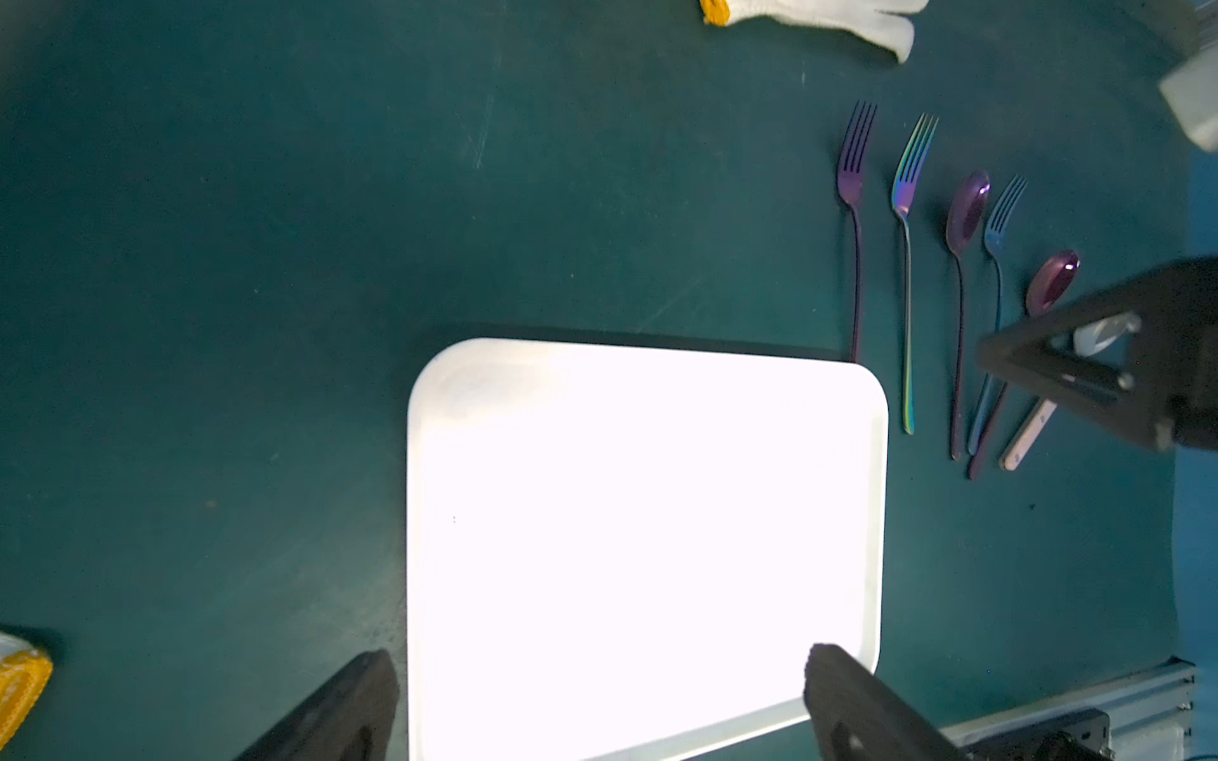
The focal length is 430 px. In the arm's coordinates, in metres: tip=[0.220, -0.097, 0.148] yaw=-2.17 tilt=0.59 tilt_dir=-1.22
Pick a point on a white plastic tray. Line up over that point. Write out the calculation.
White plastic tray: at (644, 498)
Where the gripper would land: (507, 513)
Error right in the picture ≈ 0.078 m
Error up in the picture ≈ 0.001 m
Picture right, in the arm's axes = (cos(yaw), sin(yaw)) = (cos(-2.17), sin(-2.17)) = (-0.564, -0.826)
Picture up, in the arm's axes = (-sin(yaw), cos(yaw)) = (0.826, -0.564)
Move = error right · picture right + error up · picture up = 0.078 · (-0.564, -0.826) + 0.001 · (0.826, -0.564) = (-0.043, -0.065) m
Goal = tip + move = (0.220, -0.097) + (-0.043, -0.065) = (0.177, -0.162) m
Distance to move = √((-0.043)² + (-0.065)²) = 0.078 m
Lined up already (within 0.02 m)? 0.078 ≥ 0.02, so no
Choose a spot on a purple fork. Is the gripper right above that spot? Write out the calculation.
Purple fork: at (864, 109)
Where the gripper would land: (507, 513)
Error right in the picture ≈ 0.243 m
Error up in the picture ≈ 0.242 m
Picture right, in the arm's axes = (cos(yaw), sin(yaw)) = (cos(-2.17), sin(-2.17)) = (-0.564, -0.826)
Picture up, in the arm's axes = (-sin(yaw), cos(yaw)) = (0.826, -0.564)
Move = error right · picture right + error up · picture up = 0.243 · (-0.564, -0.826) + 0.242 · (0.826, -0.564) = (0.063, -0.337) m
Goal = tip + move = (0.220, -0.097) + (0.063, -0.337) = (0.283, -0.434) m
Distance to move = √(0.063² + (-0.337)²) = 0.343 m
Lined up (within 0.02 m)? 0.343 ≥ 0.02, so no
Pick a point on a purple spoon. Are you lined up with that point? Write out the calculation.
Purple spoon: at (966, 212)
Where the gripper would land: (507, 513)
Error right in the picture ≈ 0.340 m
Error up in the picture ≈ 0.187 m
Picture right, in the arm's axes = (cos(yaw), sin(yaw)) = (cos(-2.17), sin(-2.17)) = (-0.564, -0.826)
Picture up, in the arm's axes = (-sin(yaw), cos(yaw)) = (0.826, -0.564)
Move = error right · picture right + error up · picture up = 0.340 · (-0.564, -0.826) + 0.187 · (0.826, -0.564) = (-0.037, -0.386) m
Goal = tip + move = (0.220, -0.097) + (-0.037, -0.386) = (0.183, -0.483) m
Distance to move = √((-0.037)² + (-0.386)²) = 0.388 m
Lined up (within 0.02 m)? 0.388 ≥ 0.02, so no
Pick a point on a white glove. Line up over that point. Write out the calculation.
White glove: at (882, 27)
Where the gripper would land: (507, 513)
Error right in the picture ≈ 0.242 m
Error up in the picture ≈ 0.285 m
Picture right, in the arm's axes = (cos(yaw), sin(yaw)) = (cos(-2.17), sin(-2.17)) = (-0.564, -0.826)
Picture up, in the arm's axes = (-sin(yaw), cos(yaw)) = (0.826, -0.564)
Move = error right · picture right + error up · picture up = 0.242 · (-0.564, -0.826) + 0.285 · (0.826, -0.564) = (0.099, -0.361) m
Goal = tip + move = (0.220, -0.097) + (0.099, -0.361) = (0.319, -0.458) m
Distance to move = √(0.099² + (-0.361)²) = 0.374 m
Lined up already (within 0.02 m)? 0.374 ≥ 0.02, so no
